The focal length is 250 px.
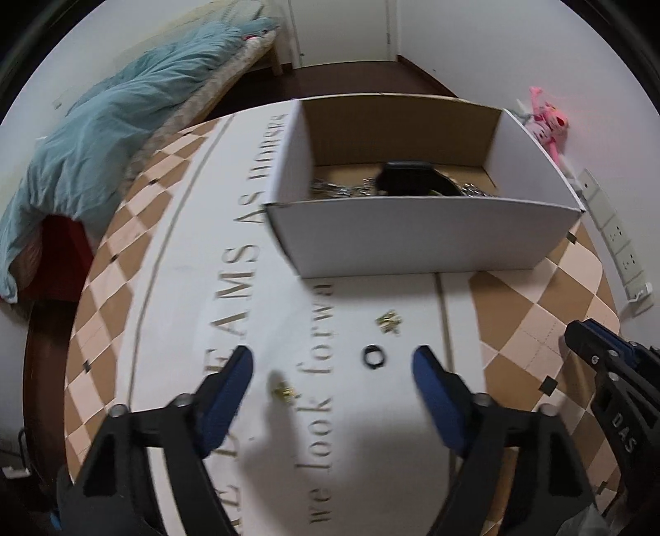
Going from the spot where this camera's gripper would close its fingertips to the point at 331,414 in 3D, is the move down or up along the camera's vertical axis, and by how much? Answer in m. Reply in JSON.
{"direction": "down", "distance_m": 0.039}

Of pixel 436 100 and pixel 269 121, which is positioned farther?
pixel 269 121

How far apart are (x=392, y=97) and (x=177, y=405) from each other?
22.3 centimetres

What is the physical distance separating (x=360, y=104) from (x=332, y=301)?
150mm

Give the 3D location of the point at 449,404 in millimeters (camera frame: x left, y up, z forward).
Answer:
(-40, -42, 71)

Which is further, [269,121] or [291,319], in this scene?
[269,121]

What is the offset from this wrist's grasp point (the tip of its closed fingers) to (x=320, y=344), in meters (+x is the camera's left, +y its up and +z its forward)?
(0.007, -0.003, 0.014)

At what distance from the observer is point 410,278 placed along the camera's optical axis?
158mm

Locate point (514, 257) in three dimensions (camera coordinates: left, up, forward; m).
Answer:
(-0.121, 0.015, 0.136)

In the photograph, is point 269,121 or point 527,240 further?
point 269,121

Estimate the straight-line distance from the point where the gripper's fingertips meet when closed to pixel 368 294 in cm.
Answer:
4.3

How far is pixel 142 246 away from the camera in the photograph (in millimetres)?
201

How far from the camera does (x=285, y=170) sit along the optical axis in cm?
12.3

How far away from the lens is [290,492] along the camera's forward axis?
0.104m

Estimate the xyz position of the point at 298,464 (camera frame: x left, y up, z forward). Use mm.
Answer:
(18, -102, 113)

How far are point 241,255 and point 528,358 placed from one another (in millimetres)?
215

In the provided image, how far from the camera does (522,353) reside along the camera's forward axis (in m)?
0.125

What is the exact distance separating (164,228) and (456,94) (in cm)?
155.5

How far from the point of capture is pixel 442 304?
14.8 cm

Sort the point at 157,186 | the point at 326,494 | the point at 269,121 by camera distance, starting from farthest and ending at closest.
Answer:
the point at 269,121 > the point at 157,186 > the point at 326,494

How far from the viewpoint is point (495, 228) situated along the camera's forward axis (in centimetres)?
11.1

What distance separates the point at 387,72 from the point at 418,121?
1985 millimetres

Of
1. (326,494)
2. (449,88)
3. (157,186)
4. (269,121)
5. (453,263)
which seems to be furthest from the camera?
(449,88)

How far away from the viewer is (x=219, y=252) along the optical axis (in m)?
0.184

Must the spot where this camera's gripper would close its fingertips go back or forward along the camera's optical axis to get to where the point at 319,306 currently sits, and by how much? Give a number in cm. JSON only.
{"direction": "forward", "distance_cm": 2.6}

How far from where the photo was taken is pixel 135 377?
0.141 m

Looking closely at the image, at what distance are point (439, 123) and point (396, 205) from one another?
135 millimetres
